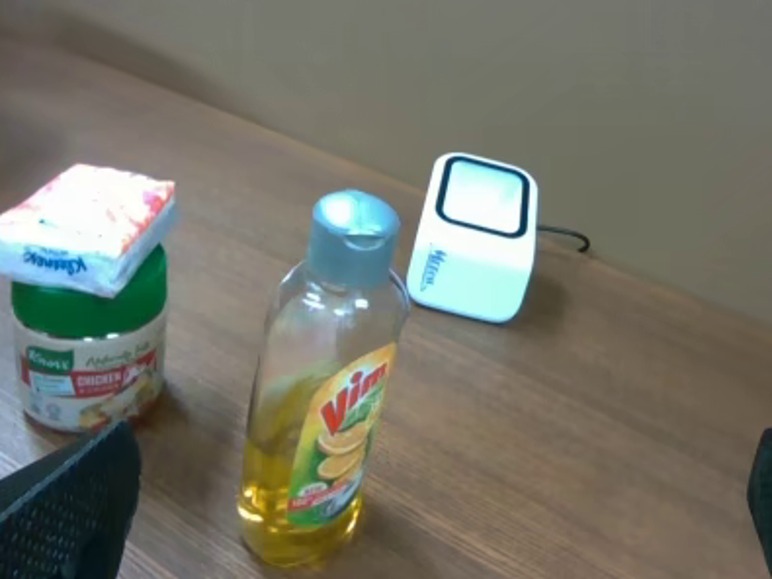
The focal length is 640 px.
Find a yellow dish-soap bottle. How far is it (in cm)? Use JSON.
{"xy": [341, 304], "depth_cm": 22.6}
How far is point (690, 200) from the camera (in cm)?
58.4
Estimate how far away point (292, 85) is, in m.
0.721
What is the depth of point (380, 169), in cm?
70.8
